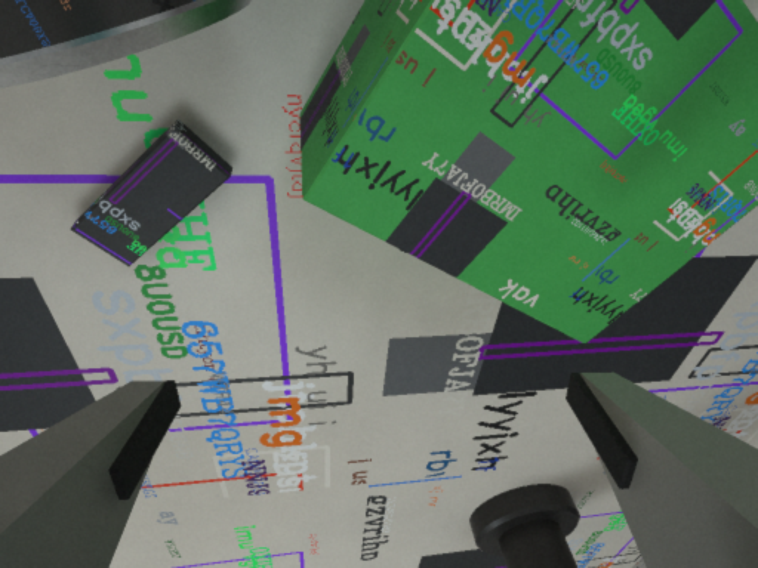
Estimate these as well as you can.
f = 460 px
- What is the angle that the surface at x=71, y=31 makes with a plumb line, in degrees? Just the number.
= 77
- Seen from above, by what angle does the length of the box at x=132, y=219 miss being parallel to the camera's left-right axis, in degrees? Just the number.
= 38
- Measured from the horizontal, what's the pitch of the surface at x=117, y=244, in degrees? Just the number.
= 0
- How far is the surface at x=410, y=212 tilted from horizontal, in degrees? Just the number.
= 0
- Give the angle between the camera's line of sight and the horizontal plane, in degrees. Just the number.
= 50
